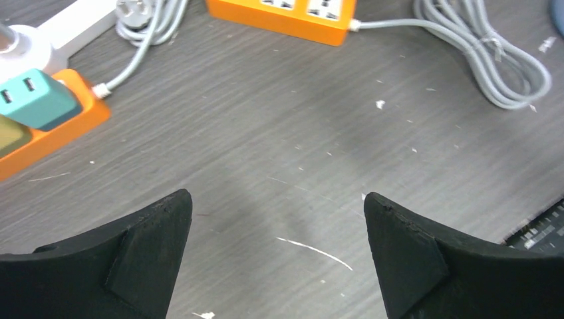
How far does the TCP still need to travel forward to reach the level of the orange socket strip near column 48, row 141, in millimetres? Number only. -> 102
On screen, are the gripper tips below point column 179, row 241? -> no
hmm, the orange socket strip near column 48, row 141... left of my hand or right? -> left
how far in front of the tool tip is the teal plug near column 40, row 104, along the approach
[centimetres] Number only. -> 10
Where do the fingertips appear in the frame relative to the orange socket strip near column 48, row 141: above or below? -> below
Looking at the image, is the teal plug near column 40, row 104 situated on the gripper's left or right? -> left
